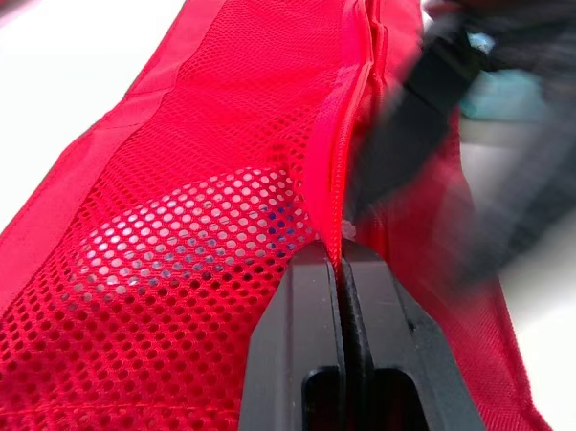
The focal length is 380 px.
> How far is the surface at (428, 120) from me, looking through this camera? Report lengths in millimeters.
126 millimeters
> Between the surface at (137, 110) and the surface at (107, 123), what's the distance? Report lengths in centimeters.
1.7 centimeters
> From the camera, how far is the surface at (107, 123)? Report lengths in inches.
7.3 inches
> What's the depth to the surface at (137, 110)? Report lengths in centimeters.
18.3 centimeters
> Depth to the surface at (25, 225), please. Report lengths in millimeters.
144 millimeters
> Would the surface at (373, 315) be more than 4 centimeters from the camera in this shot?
yes
